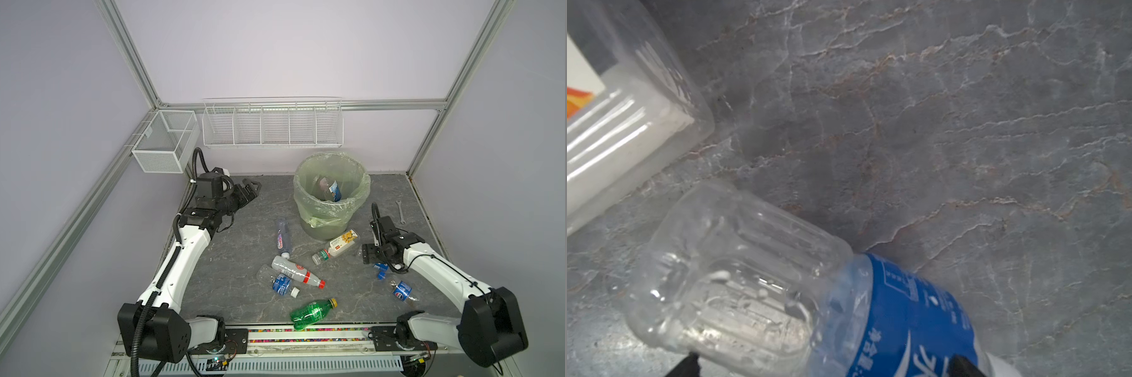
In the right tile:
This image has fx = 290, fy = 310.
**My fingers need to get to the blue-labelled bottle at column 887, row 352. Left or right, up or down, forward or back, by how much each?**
2.2 cm to the right / 0.6 cm up / 0.2 cm forward

